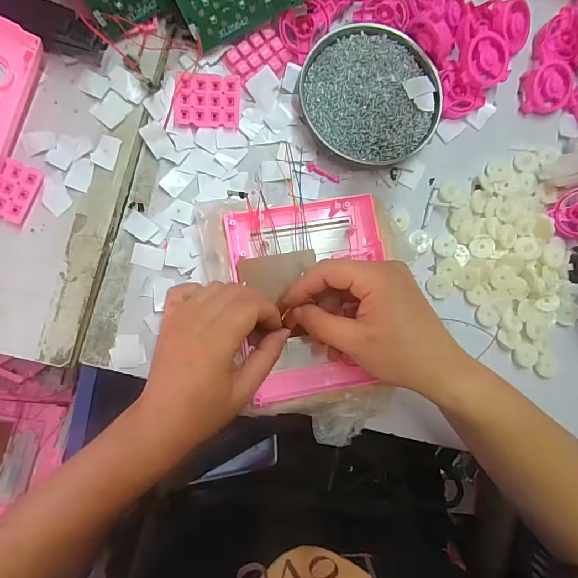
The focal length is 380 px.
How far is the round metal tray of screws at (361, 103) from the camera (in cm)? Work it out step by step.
Endpoints: (298, 94), (441, 94)
True size ≈ 14.0 cm
Size in pixels = 441 − 298 = 143 px
Distance from the camera = focal length × true size / size in pixels = 380 × 14.0 / 143 = 37.2 cm
